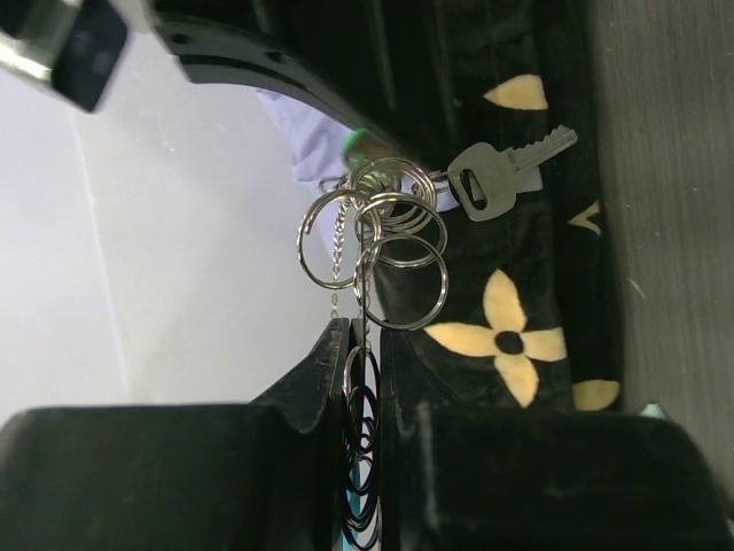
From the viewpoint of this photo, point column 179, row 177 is 27.0 inches away.
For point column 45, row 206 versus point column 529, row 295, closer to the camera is point column 529, row 295.
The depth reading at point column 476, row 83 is 16.4 inches.
